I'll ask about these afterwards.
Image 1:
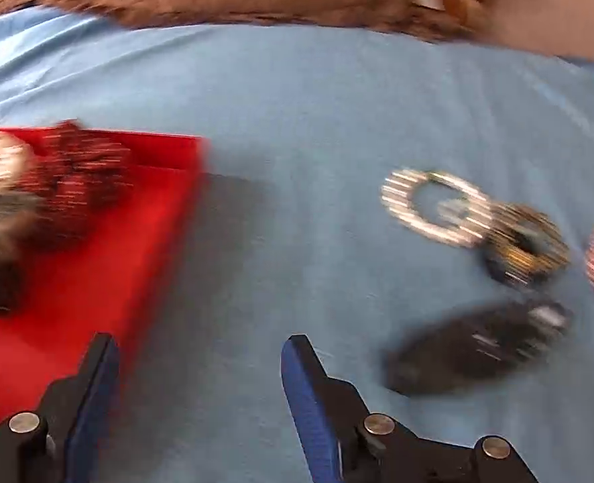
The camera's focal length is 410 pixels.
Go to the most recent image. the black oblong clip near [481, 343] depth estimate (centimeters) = 21.5
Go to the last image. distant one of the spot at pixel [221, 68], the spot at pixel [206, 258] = spot at pixel [221, 68]
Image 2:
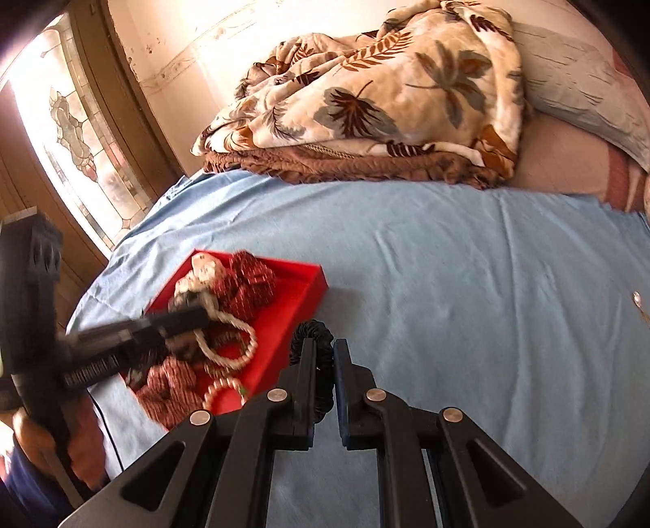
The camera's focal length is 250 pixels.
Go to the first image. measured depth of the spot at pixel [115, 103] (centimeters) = 34.8
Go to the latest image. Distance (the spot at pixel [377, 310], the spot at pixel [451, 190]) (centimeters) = 25.9
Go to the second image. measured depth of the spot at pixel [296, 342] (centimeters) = 13.3
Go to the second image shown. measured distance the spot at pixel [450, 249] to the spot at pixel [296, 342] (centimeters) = 23.1
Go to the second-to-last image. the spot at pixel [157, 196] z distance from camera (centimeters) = 27.7
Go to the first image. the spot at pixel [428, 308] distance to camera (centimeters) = 23.9
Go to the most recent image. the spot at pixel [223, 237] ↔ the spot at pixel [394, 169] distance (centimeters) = 33.0
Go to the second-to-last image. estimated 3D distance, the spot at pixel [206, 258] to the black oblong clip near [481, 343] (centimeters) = 17.8
